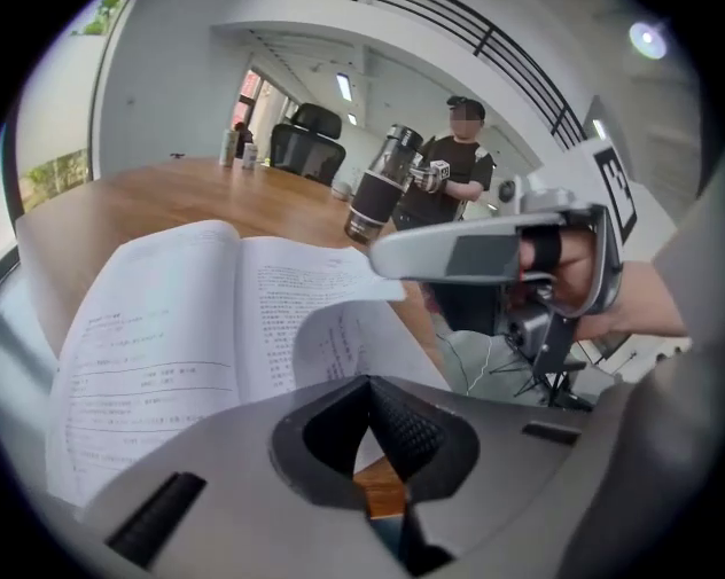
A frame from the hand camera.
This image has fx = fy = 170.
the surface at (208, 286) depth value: 5.1 inches.
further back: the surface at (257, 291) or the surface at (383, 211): The surface at (383, 211).
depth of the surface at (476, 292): 4.0 inches.
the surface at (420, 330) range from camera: 9.2 inches.
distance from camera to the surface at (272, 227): 10.9 inches.
